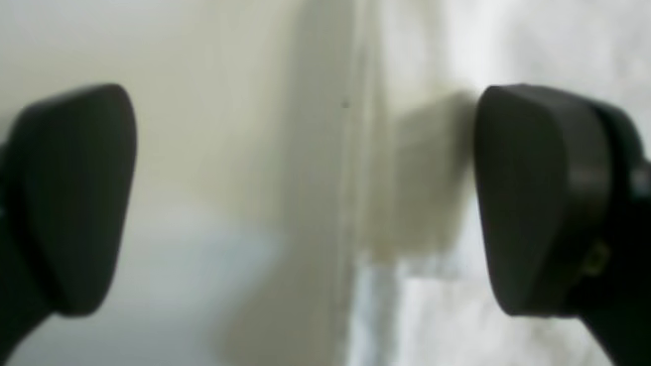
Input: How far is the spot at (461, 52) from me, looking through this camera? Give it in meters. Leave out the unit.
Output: 0.128
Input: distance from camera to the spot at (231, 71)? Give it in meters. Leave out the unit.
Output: 0.153
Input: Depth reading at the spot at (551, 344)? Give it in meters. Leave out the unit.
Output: 0.149
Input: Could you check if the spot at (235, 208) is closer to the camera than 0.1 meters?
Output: No.
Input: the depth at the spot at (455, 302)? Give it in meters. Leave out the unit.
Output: 0.150
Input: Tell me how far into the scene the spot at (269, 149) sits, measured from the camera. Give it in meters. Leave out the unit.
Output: 0.155
